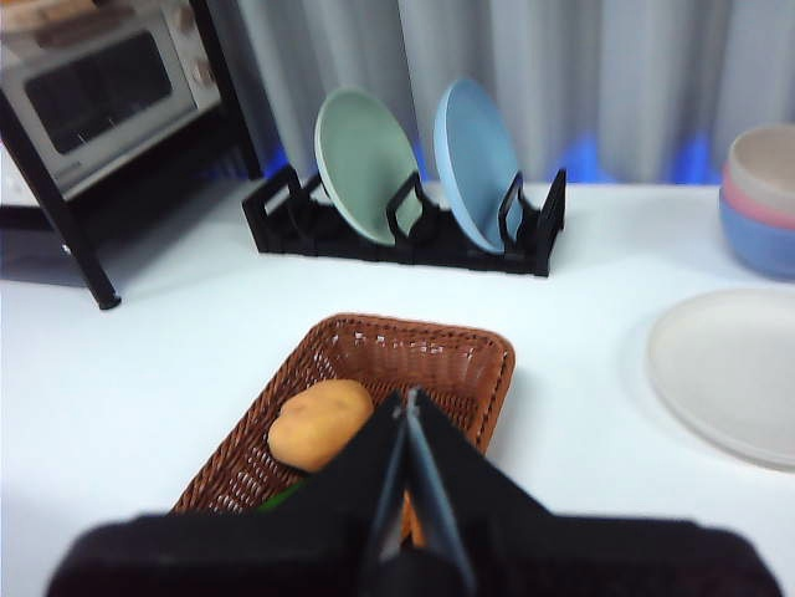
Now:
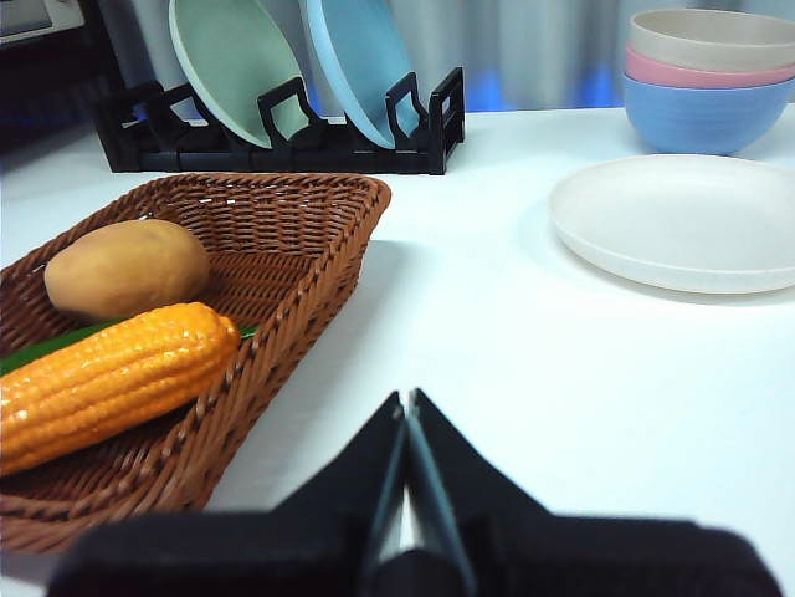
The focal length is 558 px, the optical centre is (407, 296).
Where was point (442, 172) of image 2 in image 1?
[546, 273]
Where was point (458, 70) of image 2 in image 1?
[562, 174]
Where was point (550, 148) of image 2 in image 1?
[647, 244]
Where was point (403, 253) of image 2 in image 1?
[521, 381]
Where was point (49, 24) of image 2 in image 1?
[194, 107]
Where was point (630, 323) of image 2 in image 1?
[715, 485]
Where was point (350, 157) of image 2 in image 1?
[463, 256]
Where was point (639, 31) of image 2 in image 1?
[738, 169]
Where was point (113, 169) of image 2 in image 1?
[260, 251]
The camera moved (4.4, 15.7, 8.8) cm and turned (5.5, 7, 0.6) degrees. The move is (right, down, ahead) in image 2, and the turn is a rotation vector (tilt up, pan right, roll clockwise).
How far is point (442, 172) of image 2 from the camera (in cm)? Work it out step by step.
Match in image 1: (546, 273)
Lens distortion: small
Without the rotation = (546, 273) rotated by (-5.5, -7, -0.6) degrees = (475, 326)
Disparity in y = 326 − 172 = 154 px
Pixels from centre = 326 − 296 = 30 px
Depth = (focal length × move down − pixels from centre × move ahead) ÷ disparity = (558 × 15.7 − 30 × 8.8) ÷ 154 = (8760.6 − 264) ÷ 154 = 8496.6 ÷ 154 = 55.2 cm
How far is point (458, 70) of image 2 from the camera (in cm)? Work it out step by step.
Match in image 1: (562, 174)
Lens distortion: small
Without the rotation = (562, 174) rotated by (-5.5, -7, -0.6) degrees = (488, 230)
Disparity in y = 230 − 70 = 160 px
Pixels from centre = 230 − 296 = -66 px
Depth = (focal length × move down − pixels from centre × move ahead) ÷ disparity = (558 × 15.7 − (-66) × 8.8) ÷ 160 = (8760.6 − (-580.8)) ÷ 160 = 9341.4 ÷ 160 = 58.4 cm
